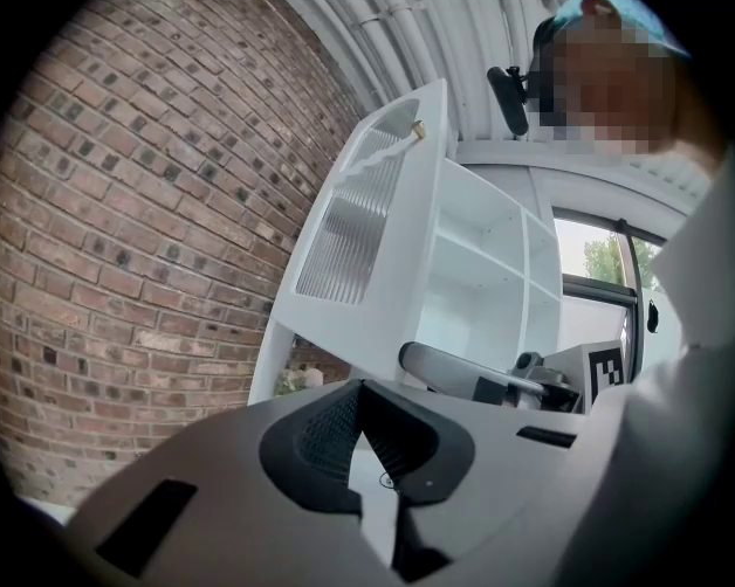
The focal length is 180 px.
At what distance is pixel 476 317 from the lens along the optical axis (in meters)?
0.655

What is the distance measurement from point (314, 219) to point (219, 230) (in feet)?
0.983

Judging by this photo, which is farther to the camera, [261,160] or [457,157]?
[457,157]

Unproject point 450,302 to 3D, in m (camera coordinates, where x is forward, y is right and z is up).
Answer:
(0.672, 0.331, -0.036)

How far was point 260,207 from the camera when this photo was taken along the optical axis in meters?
0.480

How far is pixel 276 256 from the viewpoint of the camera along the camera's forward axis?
570 millimetres

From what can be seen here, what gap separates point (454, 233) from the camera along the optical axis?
72.7 cm

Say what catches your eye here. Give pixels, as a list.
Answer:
- door [390, 228]

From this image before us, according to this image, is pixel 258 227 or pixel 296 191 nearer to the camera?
pixel 258 227

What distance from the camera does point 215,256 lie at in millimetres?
397

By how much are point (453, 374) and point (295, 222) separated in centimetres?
67.9

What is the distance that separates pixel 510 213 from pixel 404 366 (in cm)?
81.6

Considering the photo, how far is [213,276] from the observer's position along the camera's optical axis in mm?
400

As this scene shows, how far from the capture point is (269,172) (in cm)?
47.2

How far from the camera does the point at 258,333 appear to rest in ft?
1.790

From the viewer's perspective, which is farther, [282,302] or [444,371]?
[282,302]

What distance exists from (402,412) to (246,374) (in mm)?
668

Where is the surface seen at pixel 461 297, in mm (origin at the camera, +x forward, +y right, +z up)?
(679, 388, -18)
